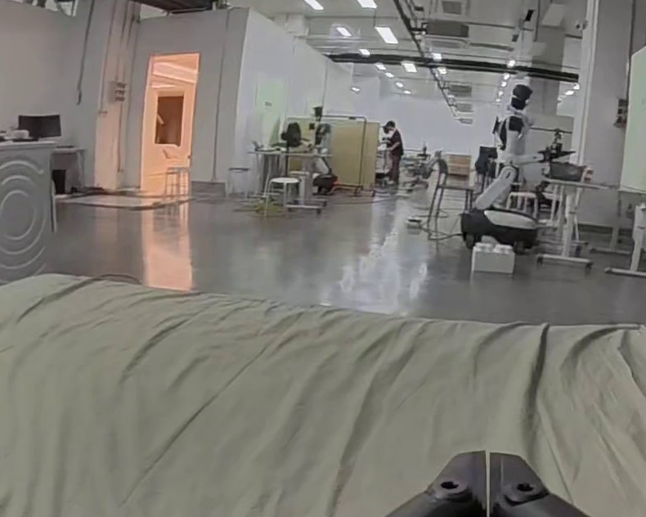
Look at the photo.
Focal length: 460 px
Q1. Would the surface at [601, 276] be more than 500 centimetres from the camera in this shot?
A1. No.

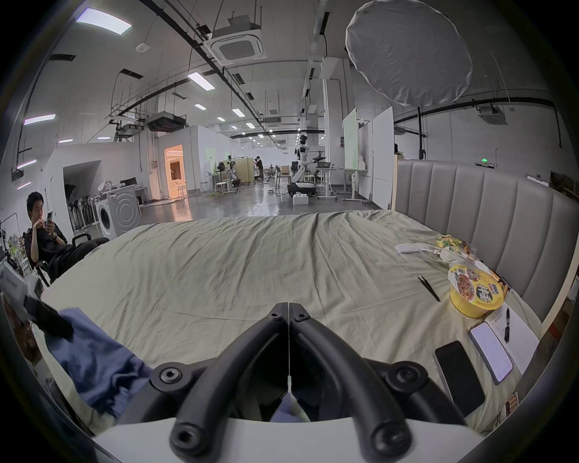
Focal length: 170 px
Q2. Would the surface at [332, 219] be more than 40 centimetres from the camera in this shot?
A2. Yes.

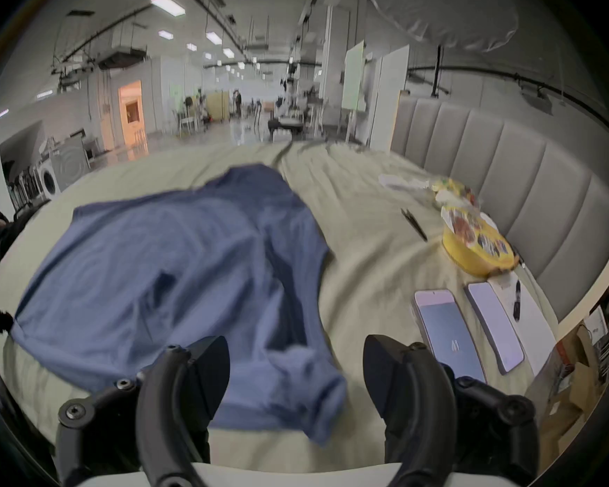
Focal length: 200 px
Q3. Would the surface at [214, 284] be more than 9.2 centimetres from the camera in this shot?
A3. Yes.

